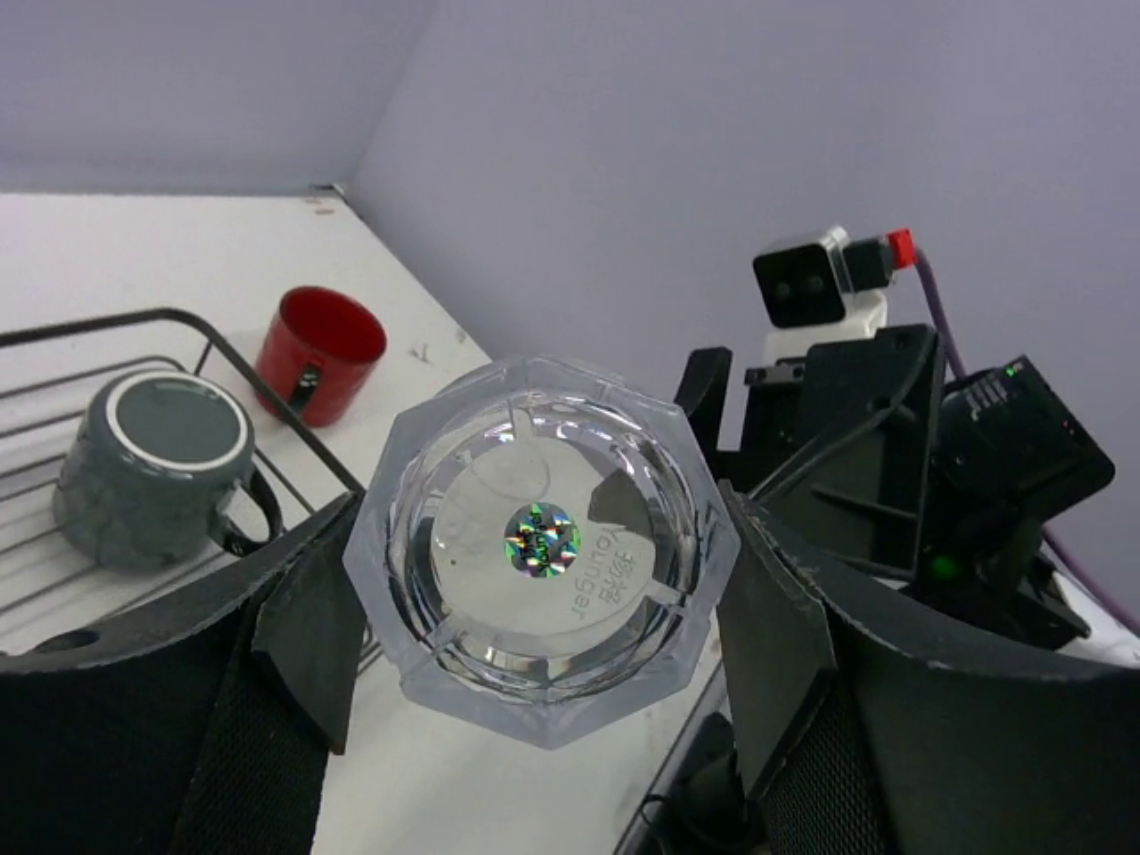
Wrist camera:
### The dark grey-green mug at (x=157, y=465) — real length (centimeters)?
It's 11.8 cm long.

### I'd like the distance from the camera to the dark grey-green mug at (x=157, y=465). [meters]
It's roughly 0.355 m from the lens.

